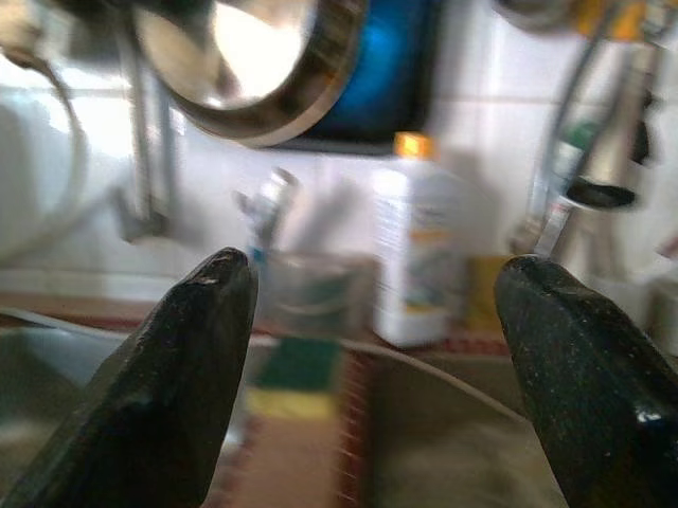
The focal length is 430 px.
Input: how long is the white bottle at <417, 193> actually, not in the image
Output: about 0.228 m
Input: Tell me the distance from the camera to the white bottle at <417, 193>.
Output: about 0.434 m
Input: What width must the gripper clear to close on the white bottle at <417, 193>?
Output: about 0.084 m
